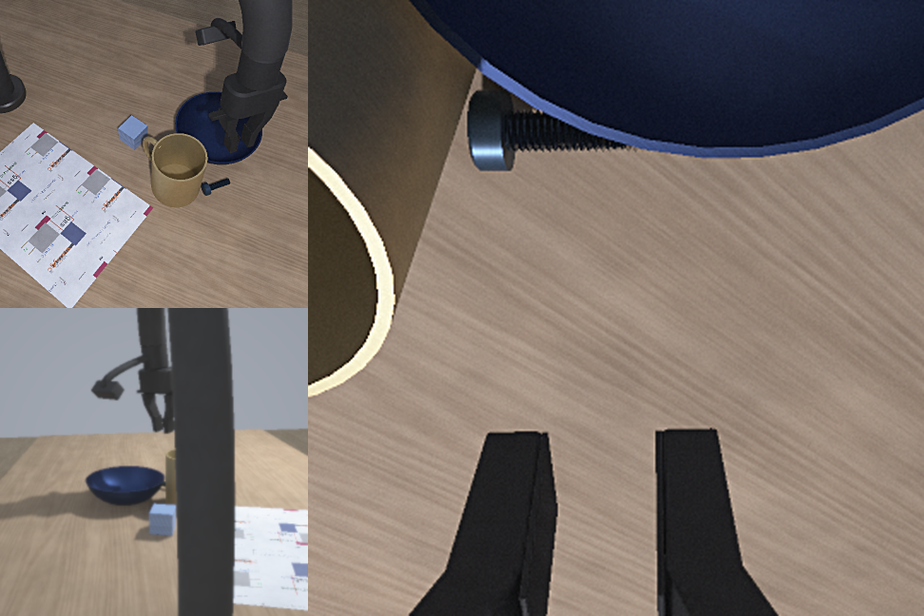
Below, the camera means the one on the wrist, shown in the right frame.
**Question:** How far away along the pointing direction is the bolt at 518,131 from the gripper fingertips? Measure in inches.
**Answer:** 4.5

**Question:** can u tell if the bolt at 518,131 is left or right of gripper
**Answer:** left

